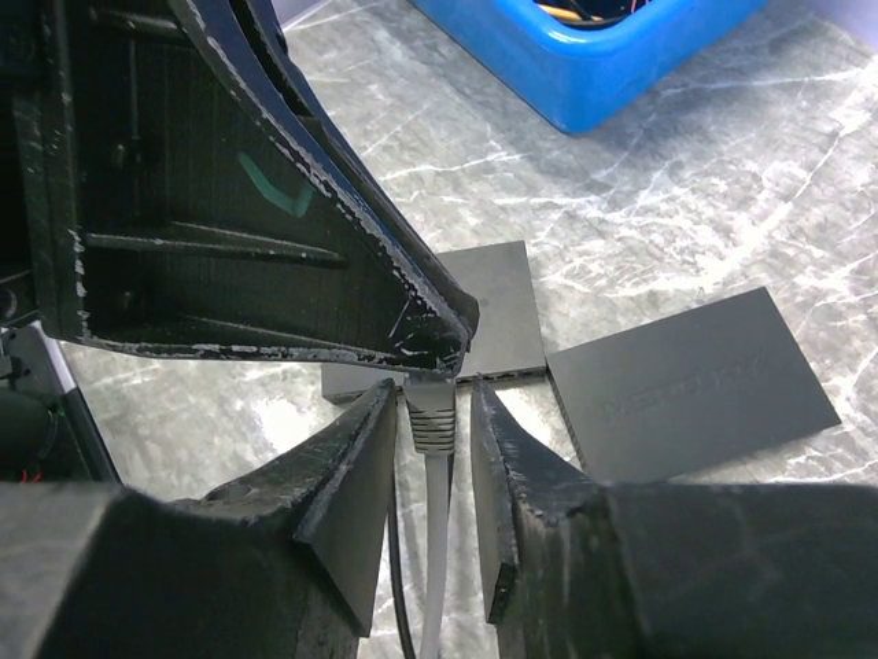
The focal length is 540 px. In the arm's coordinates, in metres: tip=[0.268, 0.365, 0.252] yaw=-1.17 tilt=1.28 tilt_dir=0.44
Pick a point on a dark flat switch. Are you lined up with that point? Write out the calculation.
Dark flat switch: at (497, 324)
Going straight down, the gripper lands at: (430, 393)
Error right in the picture ≈ 0.007 m
Error up in the picture ≈ 0.110 m
Picture right, in the arm's axes = (cos(yaw), sin(yaw)) = (cos(-1.17), sin(-1.17)) = (0.390, -0.921)
Picture up, in the arm's axes = (-sin(yaw), cos(yaw)) = (0.921, 0.390)
Move = error right × picture right + error up × picture up = 0.007 × (0.390, -0.921) + 0.110 × (0.921, 0.390) = (0.104, 0.036) m
Goal = tip + move = (0.268, 0.365) + (0.104, 0.036) = (0.372, 0.401) m
Distance to move = √(0.104² + 0.036²) = 0.110 m
Lined up (within 0.02 m)? 0.110 ≥ 0.02, so no
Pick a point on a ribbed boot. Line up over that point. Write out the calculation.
Ribbed boot: at (434, 418)
Going straight down, the gripper lands at: (430, 393)
Error right in the picture ≈ 0.003 m
Error up in the picture ≈ -0.009 m
Picture right, in the arm's axes = (cos(yaw), sin(yaw)) = (cos(-1.17), sin(-1.17)) = (0.390, -0.921)
Picture up, in the arm's axes = (-sin(yaw), cos(yaw)) = (0.921, 0.390)
Move = error right × picture right + error up × picture up = 0.003 × (0.390, -0.921) + (-0.009) × (0.921, 0.390) = (-0.007, -0.006) m
Goal = tip + move = (0.268, 0.365) + (-0.007, -0.006) = (0.261, 0.359) m
Distance to move = √((-0.007)² + (-0.006)²) = 0.009 m
Lined up before the move (within 0.02 m)? 0.009 < 0.02, so yes
